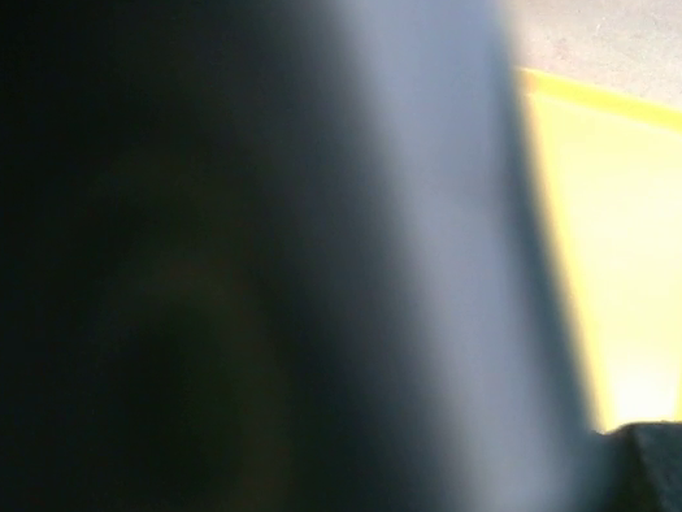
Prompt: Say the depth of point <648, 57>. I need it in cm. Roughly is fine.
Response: Approx. 31 cm

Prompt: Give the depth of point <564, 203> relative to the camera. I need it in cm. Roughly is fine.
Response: Approx. 28 cm

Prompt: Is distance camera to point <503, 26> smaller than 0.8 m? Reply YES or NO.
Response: YES

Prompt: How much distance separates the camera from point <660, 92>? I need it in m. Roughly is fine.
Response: Approx. 0.30 m

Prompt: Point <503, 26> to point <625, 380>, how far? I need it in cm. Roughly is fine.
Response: Approx. 21 cm

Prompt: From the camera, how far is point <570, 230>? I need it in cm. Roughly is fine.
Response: Approx. 27 cm

